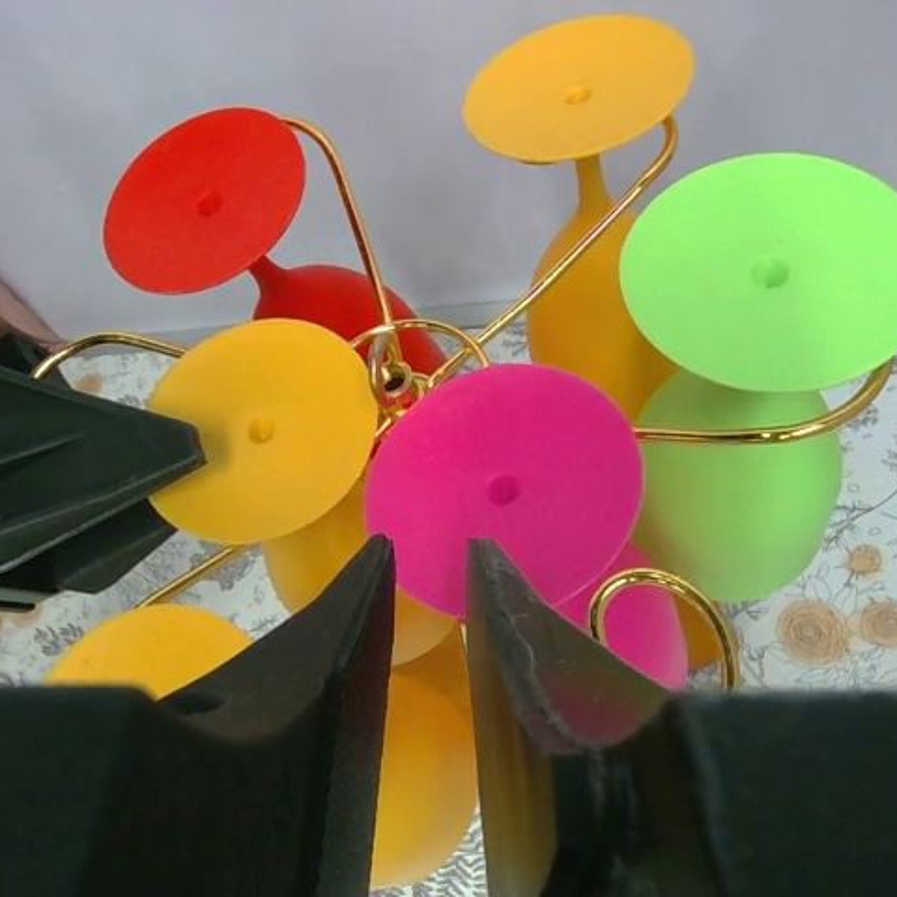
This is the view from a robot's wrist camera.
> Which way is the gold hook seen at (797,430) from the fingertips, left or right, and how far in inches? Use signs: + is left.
-3.9
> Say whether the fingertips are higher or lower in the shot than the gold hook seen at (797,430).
lower
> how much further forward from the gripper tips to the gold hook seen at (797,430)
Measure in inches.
2.5
